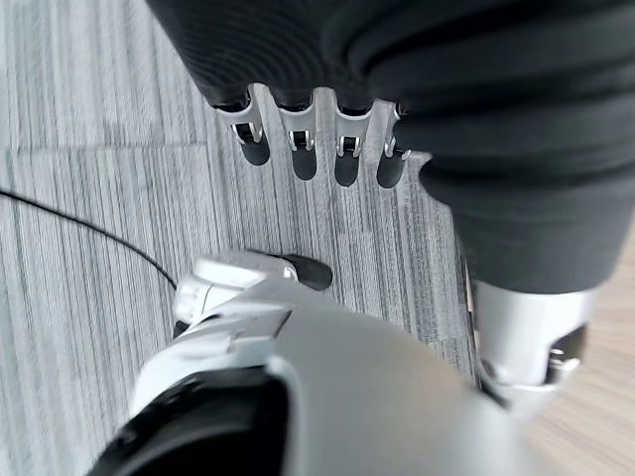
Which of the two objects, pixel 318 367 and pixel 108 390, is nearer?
pixel 318 367

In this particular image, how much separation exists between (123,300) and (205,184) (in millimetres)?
245

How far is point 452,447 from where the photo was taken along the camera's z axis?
0.069 meters

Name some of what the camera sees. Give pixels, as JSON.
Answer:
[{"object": "grey carpet", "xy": [90, 119]}]

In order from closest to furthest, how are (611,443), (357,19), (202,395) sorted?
1. (357,19)
2. (202,395)
3. (611,443)

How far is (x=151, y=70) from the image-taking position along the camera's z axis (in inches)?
20.88

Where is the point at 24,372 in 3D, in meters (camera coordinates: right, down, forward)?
(-0.494, 0.193, 0.503)

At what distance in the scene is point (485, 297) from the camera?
0.211ft

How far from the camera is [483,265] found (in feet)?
0.199

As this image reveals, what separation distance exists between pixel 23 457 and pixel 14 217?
0.395m

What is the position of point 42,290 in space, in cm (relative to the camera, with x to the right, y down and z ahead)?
(-46.6, 5.8, 51.0)

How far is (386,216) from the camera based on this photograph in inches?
24.57

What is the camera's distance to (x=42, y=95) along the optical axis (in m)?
0.501

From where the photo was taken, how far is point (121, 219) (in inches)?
20.86

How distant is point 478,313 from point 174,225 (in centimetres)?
56.7

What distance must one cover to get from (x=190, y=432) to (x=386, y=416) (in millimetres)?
51

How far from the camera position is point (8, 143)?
0.496 m

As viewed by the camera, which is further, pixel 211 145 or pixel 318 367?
pixel 211 145
